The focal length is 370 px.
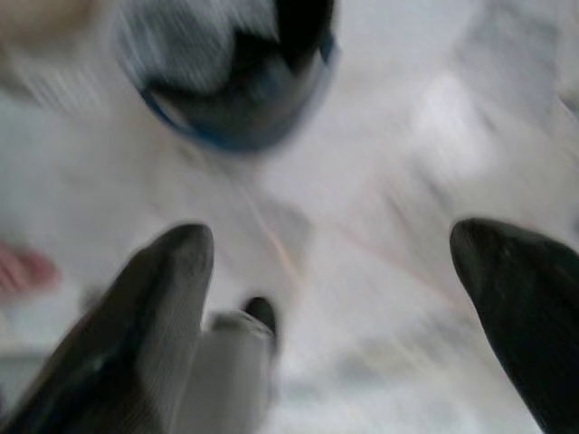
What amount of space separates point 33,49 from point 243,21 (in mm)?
635

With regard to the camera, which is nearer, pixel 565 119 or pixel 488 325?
pixel 488 325

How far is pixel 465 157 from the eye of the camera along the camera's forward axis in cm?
68.2

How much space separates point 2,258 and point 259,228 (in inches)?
18.52

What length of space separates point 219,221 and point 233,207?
37 millimetres

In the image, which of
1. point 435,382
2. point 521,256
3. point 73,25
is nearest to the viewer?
point 521,256

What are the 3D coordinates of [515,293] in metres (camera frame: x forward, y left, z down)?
(0.074, -0.045, 0.016)

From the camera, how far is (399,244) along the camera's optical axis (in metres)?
0.659

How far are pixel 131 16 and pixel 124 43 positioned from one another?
0.031 meters

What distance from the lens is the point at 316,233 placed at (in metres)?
0.669

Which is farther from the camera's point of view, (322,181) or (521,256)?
(322,181)

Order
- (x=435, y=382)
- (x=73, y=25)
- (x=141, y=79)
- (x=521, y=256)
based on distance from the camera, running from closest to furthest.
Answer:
1. (x=521, y=256)
2. (x=141, y=79)
3. (x=435, y=382)
4. (x=73, y=25)

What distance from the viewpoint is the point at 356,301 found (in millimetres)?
646

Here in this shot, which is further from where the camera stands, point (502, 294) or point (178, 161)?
point (178, 161)

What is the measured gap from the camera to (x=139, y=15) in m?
0.407

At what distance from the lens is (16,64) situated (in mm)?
834

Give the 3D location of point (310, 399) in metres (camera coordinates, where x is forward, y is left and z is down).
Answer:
(0.625, -0.033, 0.310)

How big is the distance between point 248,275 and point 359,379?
26.0 cm

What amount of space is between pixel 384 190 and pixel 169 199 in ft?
1.322

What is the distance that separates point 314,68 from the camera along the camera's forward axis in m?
0.469

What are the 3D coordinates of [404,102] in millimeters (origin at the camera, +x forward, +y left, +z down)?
(702, -217, -218)

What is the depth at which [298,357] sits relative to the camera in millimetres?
636

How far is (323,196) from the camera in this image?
67.9cm
